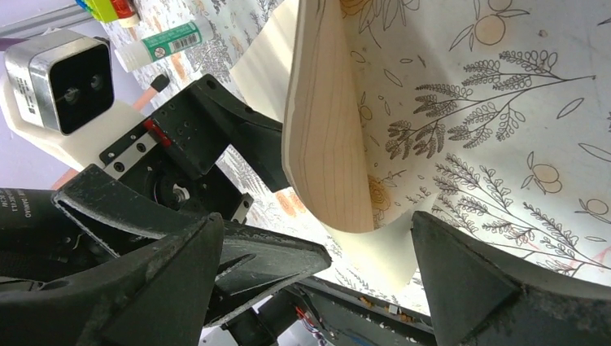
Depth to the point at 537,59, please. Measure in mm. 116
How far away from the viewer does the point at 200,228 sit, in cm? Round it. 12
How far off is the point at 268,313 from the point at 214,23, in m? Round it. 0.49
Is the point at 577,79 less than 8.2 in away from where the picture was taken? yes
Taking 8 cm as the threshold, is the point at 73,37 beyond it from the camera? yes
